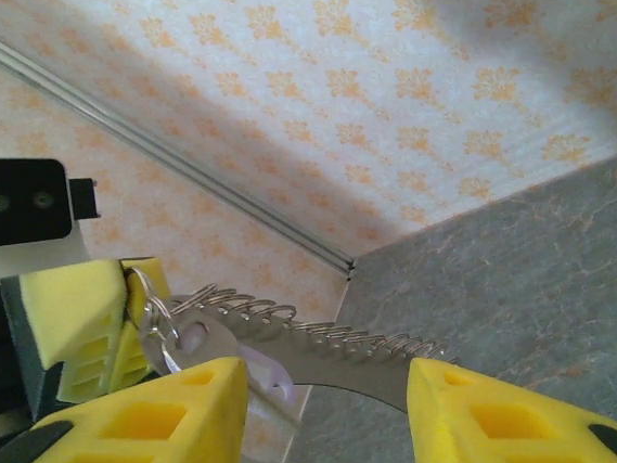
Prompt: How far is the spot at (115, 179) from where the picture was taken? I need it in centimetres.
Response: 81.7 centimetres.

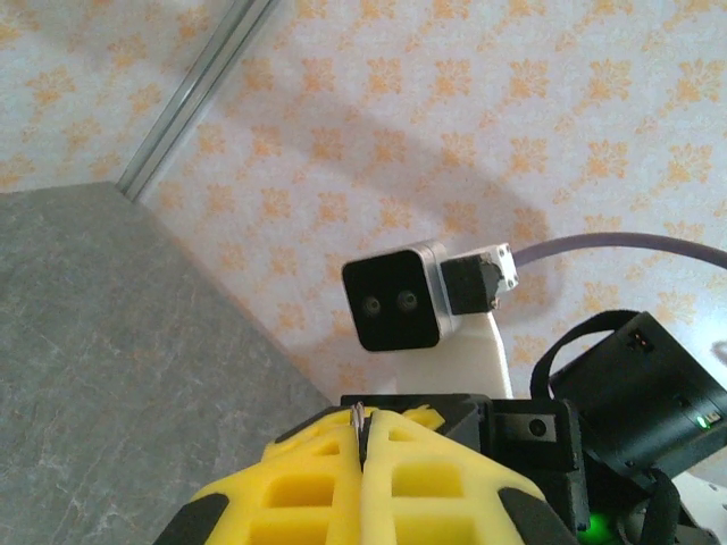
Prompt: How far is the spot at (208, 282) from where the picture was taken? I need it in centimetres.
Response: 70.7 centimetres.

